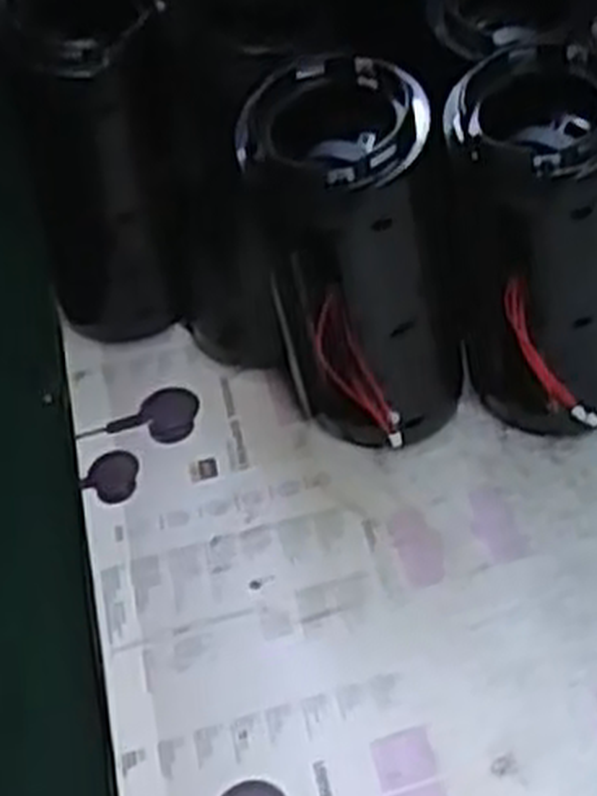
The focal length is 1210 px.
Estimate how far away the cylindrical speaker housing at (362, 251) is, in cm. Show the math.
Endpoints: (323, 56), (375, 445)
Physical span ≈ 13.9 cm
Apparent span = √((375 − 323)² + (445 − 56)²) = 392 px
Distance from the camera = focal length × physical span / apparent span = 1210 × 13.9 / 392 = 42.9 cm
